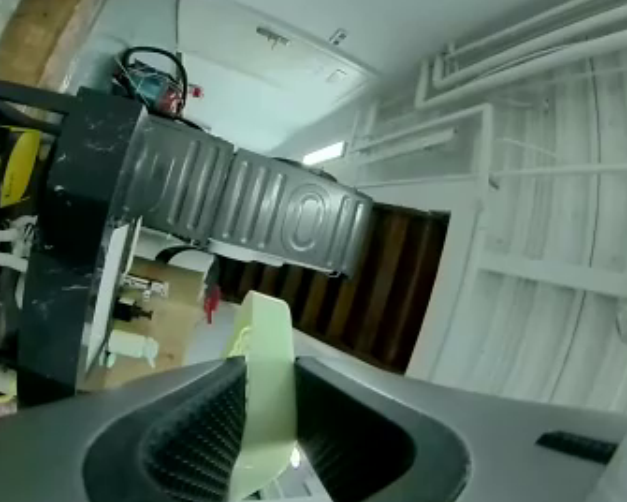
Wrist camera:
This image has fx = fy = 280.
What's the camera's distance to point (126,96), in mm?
The camera is 1401 millimetres from point (126,96).
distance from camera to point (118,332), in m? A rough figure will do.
Roughly 0.90 metres from the viewpoint.
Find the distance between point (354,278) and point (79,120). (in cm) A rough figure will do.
Straight line: 231 centimetres.
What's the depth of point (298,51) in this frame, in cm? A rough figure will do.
Maybe 247 centimetres.
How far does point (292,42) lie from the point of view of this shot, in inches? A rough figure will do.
92 inches.
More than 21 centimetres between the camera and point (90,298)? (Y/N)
Y.
